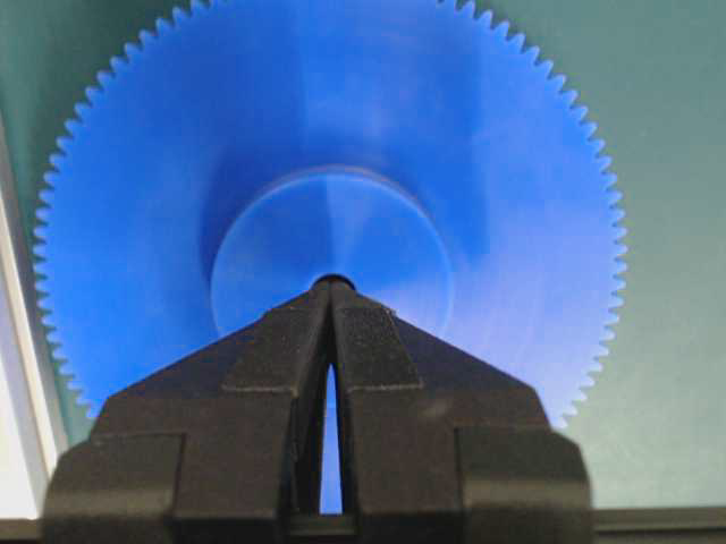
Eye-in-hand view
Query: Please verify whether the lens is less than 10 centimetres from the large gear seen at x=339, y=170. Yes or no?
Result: no
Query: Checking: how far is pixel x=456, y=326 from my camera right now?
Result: Depth: 20.1 centimetres.
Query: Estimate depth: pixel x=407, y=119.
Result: I'd estimate 18.6 centimetres.
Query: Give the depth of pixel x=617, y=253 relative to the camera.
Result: About 19.8 centimetres from the camera.
